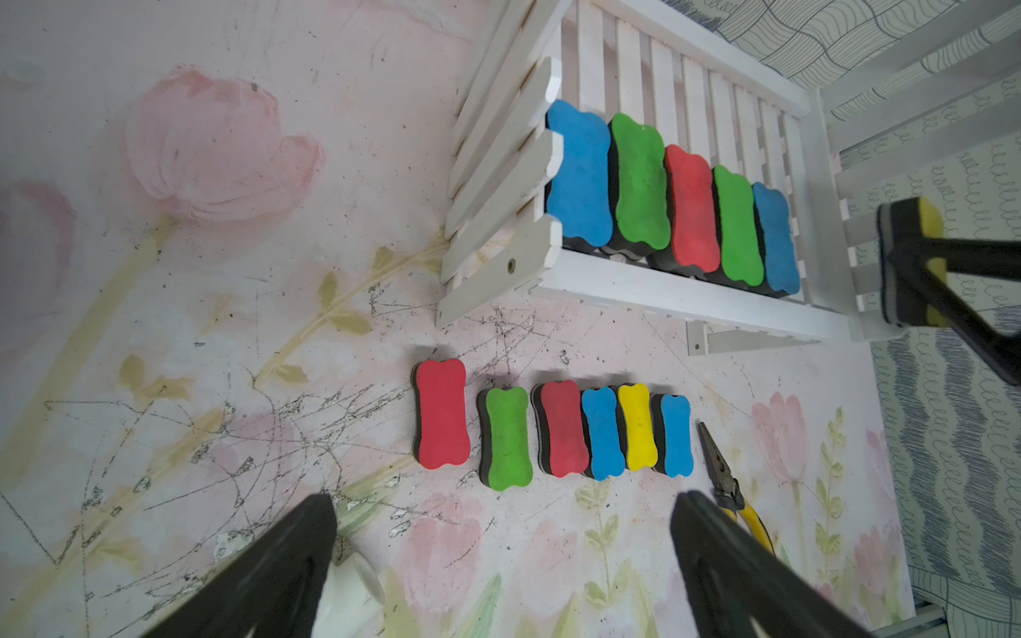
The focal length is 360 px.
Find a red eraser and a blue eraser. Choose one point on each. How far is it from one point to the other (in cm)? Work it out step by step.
Red eraser: pixel (437, 377), depth ≈ 26.1 cm
Blue eraser: pixel (579, 187), depth ≈ 17.5 cm
Difference across the image ≈ 13.3 cm
Depth difference = 26.1 - 17.5 = 8.6 cm
Distance = √(difference across the image² + depth difference²) = √(13.3² + 8.6²) = 15.8 cm
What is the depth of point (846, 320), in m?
0.274
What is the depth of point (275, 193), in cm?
25.8
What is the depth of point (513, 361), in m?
0.311
